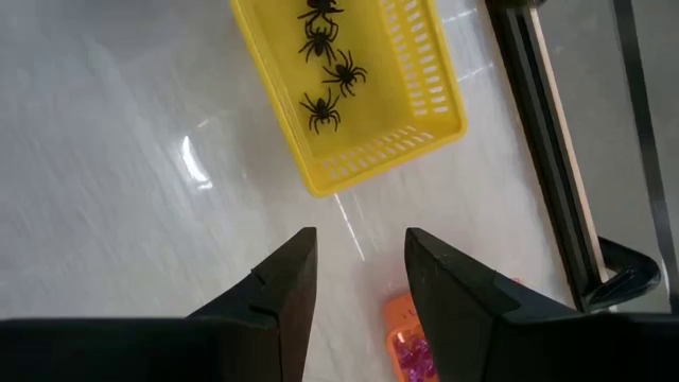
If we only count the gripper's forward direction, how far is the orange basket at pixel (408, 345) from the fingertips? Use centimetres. About 14.7 cm, forward only.
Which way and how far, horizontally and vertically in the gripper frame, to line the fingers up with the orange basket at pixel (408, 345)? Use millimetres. You'd move 54 mm right and 187 mm down.
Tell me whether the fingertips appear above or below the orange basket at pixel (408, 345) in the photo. The fingertips appear above the orange basket at pixel (408, 345) in the photo.
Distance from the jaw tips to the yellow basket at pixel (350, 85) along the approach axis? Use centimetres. About 17.3 cm, forward only.
